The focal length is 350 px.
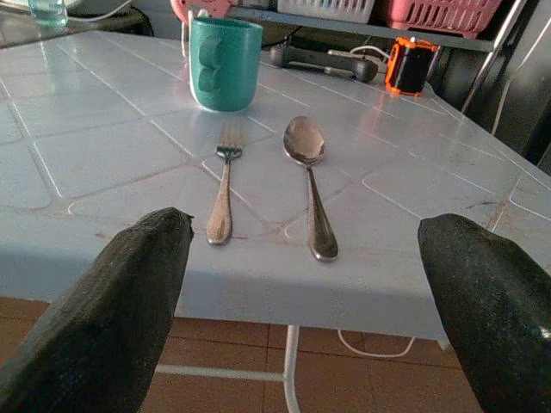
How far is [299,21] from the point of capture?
0.790m

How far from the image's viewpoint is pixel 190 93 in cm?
45.9

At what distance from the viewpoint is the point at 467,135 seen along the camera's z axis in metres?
0.474

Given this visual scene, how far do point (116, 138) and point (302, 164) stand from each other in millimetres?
172

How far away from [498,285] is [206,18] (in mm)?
410

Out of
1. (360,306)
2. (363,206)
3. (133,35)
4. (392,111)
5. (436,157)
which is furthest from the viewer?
(133,35)

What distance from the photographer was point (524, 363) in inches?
2.39

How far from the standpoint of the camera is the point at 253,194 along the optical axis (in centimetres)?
26.7

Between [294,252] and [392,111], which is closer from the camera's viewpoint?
[294,252]

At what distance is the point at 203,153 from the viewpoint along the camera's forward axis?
0.314 meters

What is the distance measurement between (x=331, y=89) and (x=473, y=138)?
236mm

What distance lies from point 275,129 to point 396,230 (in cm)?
19.0

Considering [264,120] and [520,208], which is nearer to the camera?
[520,208]

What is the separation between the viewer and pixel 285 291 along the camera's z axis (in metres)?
0.199

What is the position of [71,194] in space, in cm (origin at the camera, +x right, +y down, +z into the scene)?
(-13.9, -0.4, 23.6)

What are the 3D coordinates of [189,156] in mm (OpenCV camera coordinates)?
(-75, -40, 305)

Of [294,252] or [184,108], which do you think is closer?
[294,252]

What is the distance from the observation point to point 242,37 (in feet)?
1.172

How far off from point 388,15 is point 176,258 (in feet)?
2.915

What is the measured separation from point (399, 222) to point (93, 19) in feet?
3.047

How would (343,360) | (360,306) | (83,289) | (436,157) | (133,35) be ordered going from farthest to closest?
(343,360) > (133,35) > (436,157) > (360,306) > (83,289)

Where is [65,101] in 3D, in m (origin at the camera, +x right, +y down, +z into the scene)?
(-0.230, -0.109, 0.381)

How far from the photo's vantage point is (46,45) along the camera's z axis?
0.615 metres
